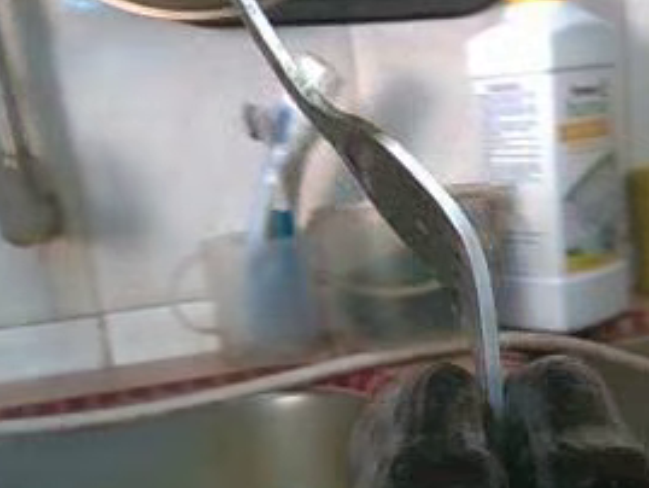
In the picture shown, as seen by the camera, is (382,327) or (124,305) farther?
(124,305)

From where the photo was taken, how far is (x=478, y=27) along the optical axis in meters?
0.66

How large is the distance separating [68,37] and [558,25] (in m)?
0.30

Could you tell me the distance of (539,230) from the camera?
58.4 cm

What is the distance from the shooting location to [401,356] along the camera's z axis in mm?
566

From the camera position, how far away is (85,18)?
24.76 inches

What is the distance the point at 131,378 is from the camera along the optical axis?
0.62 meters

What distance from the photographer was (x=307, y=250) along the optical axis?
0.59m

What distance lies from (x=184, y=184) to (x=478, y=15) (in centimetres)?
22.3

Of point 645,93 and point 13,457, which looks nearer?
point 13,457

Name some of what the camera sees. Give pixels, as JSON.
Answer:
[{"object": "spoon", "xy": [367, 148]}]

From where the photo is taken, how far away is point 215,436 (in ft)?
1.91

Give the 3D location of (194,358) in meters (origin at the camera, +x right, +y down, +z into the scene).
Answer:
(-0.085, 0.076, 0.650)

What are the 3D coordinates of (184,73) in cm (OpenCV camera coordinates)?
(-8.7, -10.6, 64.0)

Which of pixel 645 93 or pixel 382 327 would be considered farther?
pixel 645 93

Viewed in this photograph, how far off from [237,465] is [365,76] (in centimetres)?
26.4

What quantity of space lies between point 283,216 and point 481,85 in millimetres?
146

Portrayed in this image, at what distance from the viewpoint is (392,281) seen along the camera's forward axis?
55.7 cm
